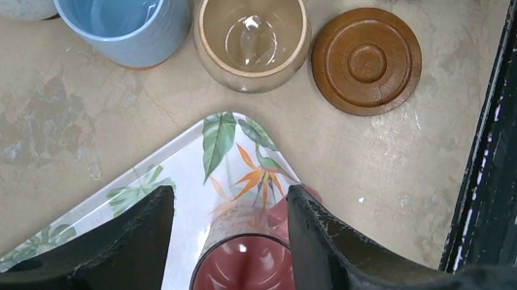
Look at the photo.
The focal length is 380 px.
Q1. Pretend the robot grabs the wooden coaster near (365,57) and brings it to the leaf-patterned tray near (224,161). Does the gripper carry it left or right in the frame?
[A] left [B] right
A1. A

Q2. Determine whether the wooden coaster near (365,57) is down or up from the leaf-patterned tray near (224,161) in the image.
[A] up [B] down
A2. A

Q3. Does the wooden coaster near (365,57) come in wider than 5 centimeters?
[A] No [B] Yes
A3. B

